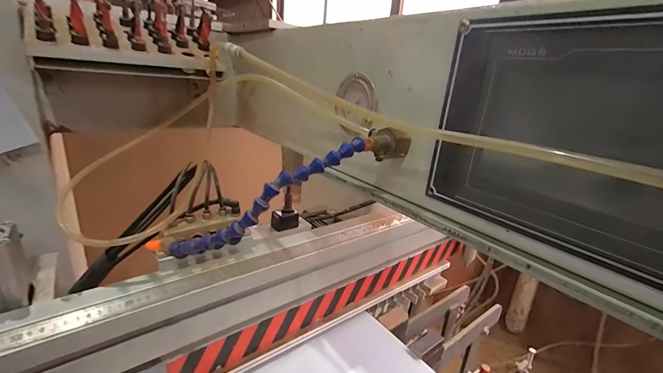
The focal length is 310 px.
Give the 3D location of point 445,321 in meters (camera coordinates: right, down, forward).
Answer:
(0.309, 0.364, 0.847)

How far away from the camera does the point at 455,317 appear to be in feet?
2.842

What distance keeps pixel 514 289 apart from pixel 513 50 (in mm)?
2074

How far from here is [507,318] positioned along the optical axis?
194.9 centimetres

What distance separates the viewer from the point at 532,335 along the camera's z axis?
74.34 inches

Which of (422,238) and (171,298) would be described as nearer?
(171,298)

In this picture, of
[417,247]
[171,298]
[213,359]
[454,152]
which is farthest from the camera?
[417,247]

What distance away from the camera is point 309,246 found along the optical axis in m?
0.542

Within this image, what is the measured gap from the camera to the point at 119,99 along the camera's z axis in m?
0.585

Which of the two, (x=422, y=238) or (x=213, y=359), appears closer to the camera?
(x=213, y=359)

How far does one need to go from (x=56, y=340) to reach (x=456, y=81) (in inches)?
19.58

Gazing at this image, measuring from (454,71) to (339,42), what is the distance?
18.1cm

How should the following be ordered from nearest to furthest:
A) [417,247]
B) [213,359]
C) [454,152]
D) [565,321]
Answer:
[454,152]
[213,359]
[417,247]
[565,321]

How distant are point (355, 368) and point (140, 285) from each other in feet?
1.245

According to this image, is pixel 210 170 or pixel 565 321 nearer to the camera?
pixel 210 170

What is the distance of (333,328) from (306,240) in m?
0.208

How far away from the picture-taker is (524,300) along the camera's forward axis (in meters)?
1.845

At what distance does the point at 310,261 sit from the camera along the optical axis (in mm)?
541

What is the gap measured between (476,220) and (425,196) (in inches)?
2.33

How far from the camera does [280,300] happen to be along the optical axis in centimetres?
52.8

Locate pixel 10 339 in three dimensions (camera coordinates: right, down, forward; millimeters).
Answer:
(-332, 159, 324)

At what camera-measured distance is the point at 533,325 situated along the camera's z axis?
190.2cm

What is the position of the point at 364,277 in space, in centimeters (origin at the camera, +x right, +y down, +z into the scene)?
(7.0, 19.0, 65.5)
